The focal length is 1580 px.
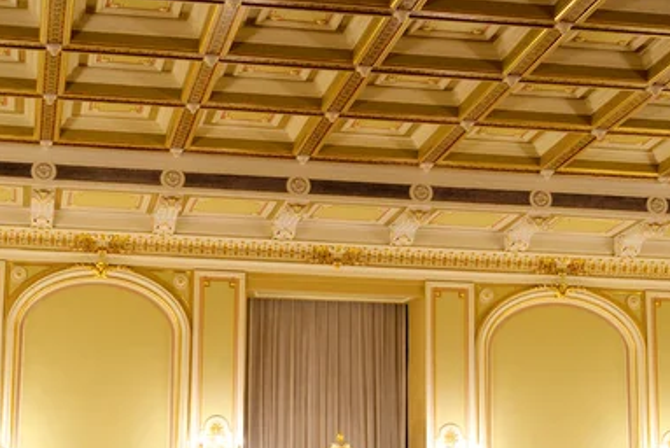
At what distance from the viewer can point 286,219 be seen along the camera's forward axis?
56.7 ft

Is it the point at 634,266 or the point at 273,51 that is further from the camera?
the point at 634,266

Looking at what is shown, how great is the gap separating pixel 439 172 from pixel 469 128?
5.15 feet

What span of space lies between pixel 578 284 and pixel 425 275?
1.88 m

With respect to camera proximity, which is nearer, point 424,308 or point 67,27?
point 67,27

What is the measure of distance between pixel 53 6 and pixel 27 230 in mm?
6032

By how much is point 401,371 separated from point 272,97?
251 inches

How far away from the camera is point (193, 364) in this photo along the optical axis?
58.7 feet

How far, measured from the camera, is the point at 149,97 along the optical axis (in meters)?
14.1

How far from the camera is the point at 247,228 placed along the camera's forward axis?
17.9 m

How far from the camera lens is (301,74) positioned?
14251 mm

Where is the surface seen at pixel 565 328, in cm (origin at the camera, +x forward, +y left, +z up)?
(1894, -276, -124)

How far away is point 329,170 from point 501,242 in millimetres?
3097

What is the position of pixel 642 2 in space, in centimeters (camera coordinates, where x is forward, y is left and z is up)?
(1226, -237, 171)

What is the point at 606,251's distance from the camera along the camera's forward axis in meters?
18.5

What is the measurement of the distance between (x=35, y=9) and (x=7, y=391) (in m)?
5.97

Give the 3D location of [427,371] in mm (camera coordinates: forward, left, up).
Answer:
(18413, -1078, -1719)

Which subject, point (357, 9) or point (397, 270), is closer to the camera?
point (357, 9)

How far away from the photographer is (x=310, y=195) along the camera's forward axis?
1614cm

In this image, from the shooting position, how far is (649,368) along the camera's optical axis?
1891cm

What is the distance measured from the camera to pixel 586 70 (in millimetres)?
13440
